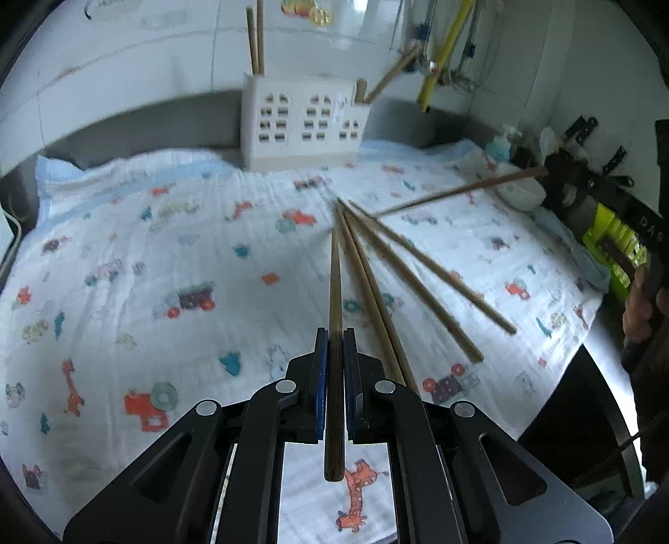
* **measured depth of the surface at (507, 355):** 19 centimeters
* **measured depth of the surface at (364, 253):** 25 centimeters
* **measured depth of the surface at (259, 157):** 32 centimeters
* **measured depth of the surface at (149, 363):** 14 centimeters
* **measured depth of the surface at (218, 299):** 19 centimeters
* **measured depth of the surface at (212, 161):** 33 centimeters
